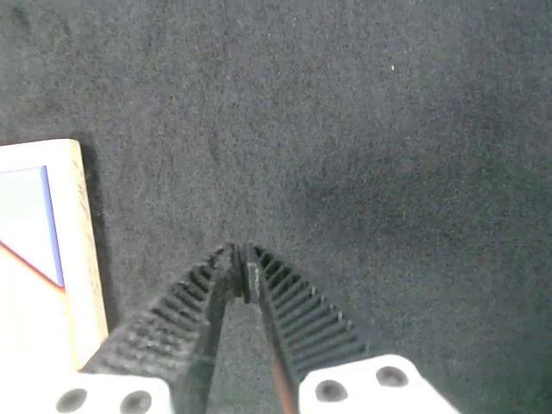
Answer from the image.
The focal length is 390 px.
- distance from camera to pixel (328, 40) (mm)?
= 155
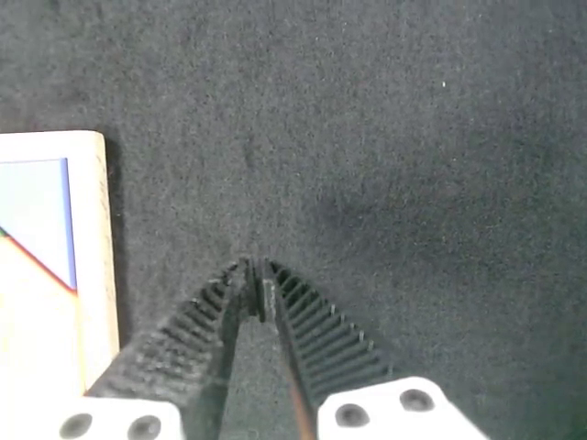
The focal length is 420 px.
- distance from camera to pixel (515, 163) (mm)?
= 157
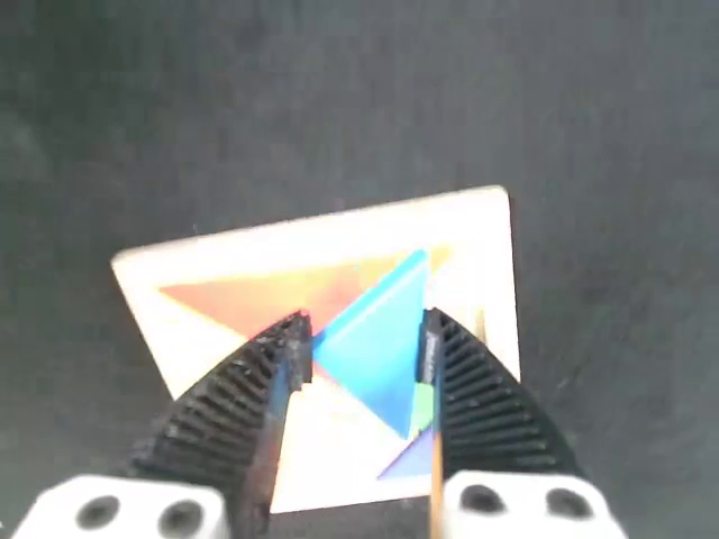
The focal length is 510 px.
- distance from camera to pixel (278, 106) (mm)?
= 145
